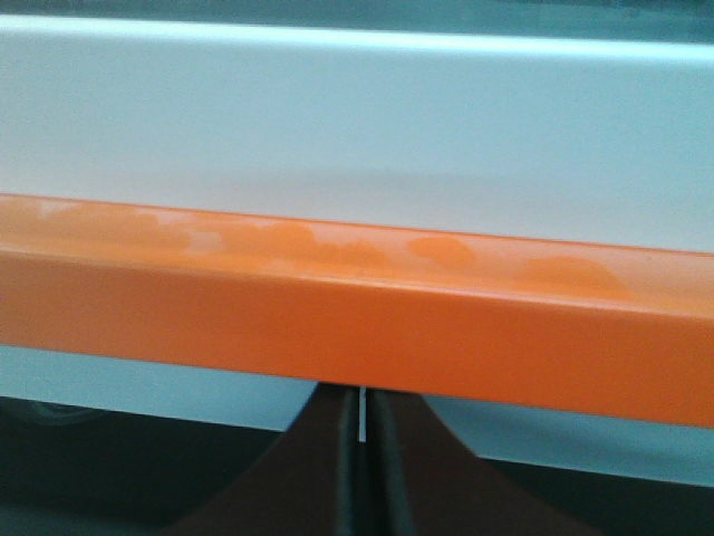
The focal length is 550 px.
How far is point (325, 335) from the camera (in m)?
0.093
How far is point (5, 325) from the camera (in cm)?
10.2
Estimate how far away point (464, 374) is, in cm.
9.3
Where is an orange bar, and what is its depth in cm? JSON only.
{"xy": [588, 328], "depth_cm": 8.6}
